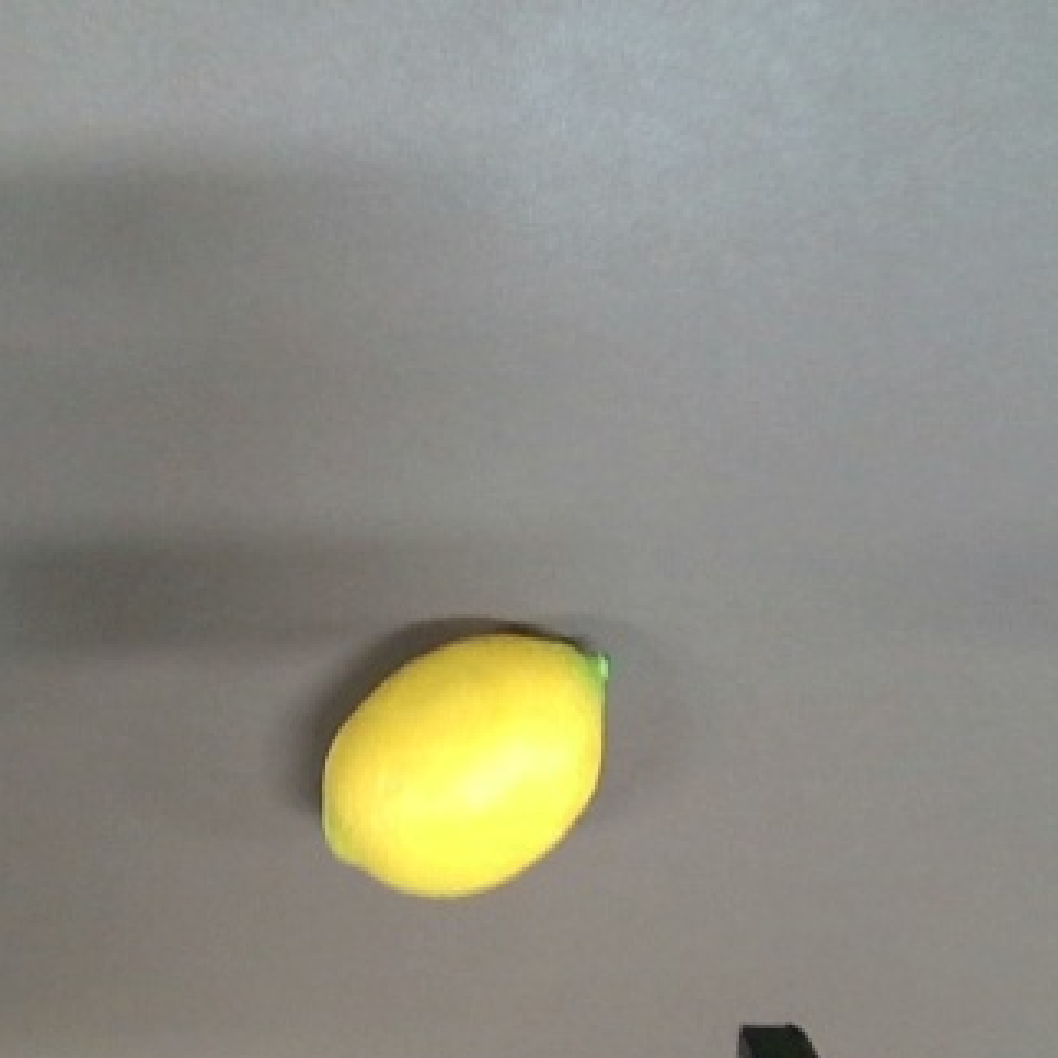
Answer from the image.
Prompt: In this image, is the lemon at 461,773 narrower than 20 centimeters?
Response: yes

